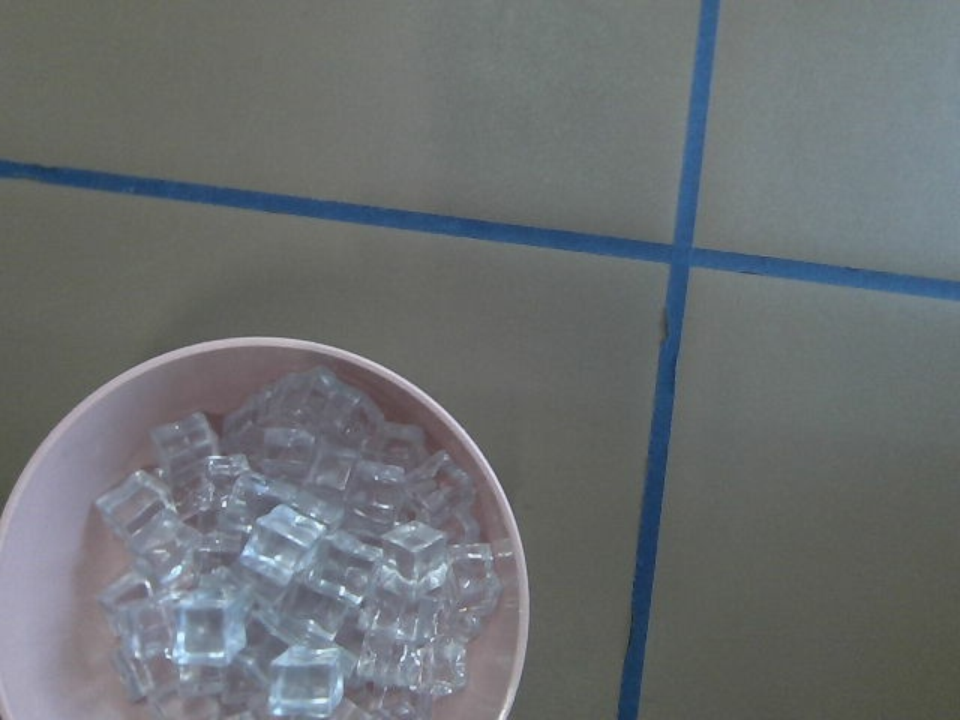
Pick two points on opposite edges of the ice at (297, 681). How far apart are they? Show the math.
True span: about 3.1 cm
Endpoints: (270, 681), (342, 681)
Apparent span = 342 - 270 = 72 px
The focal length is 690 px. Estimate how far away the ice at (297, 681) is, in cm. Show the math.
Distance = focal length * true span / apparent span = 690 * 3.1 / 72 = 29.7 cm
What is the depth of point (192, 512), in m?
0.306
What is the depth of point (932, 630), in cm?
35.2
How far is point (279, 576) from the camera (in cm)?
29.3
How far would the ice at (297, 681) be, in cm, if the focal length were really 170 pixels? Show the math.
Distance = focal length * true span / apparent span = 170 * 3.1 / 72 = 7.3 cm
